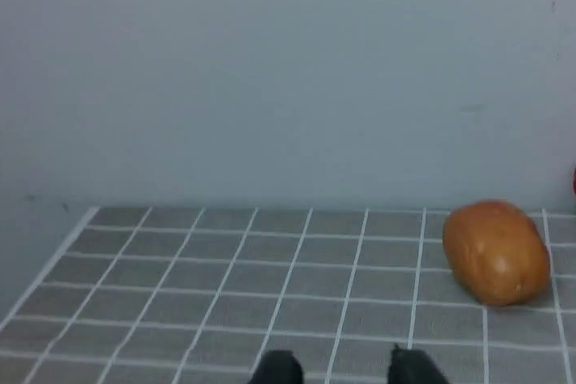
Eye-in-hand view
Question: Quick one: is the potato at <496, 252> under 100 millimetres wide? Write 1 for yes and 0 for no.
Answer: 1

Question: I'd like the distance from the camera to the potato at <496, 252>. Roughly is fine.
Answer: roughly 47 centimetres

